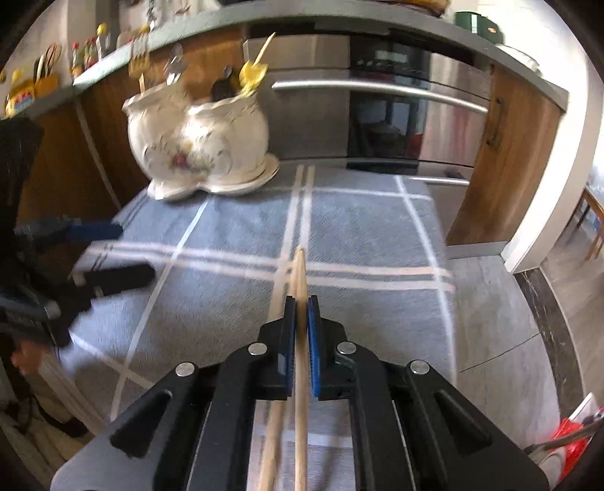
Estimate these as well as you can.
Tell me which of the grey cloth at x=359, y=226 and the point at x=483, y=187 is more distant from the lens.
point at x=483, y=187
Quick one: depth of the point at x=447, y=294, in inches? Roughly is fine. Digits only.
6
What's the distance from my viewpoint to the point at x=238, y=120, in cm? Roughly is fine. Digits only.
20
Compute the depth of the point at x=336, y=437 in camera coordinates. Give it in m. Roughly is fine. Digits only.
0.10
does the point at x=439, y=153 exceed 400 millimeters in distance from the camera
Yes
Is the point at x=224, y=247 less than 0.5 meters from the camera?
Yes
